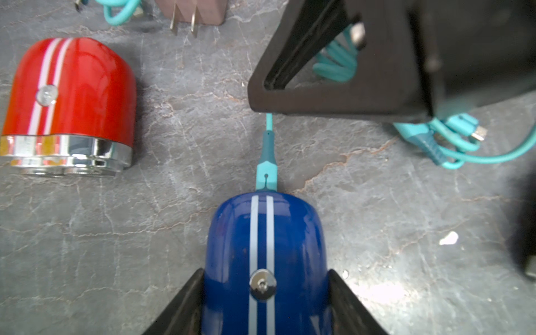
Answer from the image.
<question>Does the ray from the fingers go within 0.017 meters of the teal plug? Reply YES or NO.</question>
<answer>NO.</answer>
<question>how much further forward from fingertips to the teal plug
In m, please.</question>
<answer>0.025 meters.</answer>
<question>Operator question: how far should I jog the arm left/right and up/down to center on the red shaver, in m?</question>
<answer>0.095 meters to the left / 0.076 meters up.</answer>
<question>How far is the red shaver beyond where the jaws currently end, along the gripper axis, in m?</question>
<answer>0.033 meters.</answer>
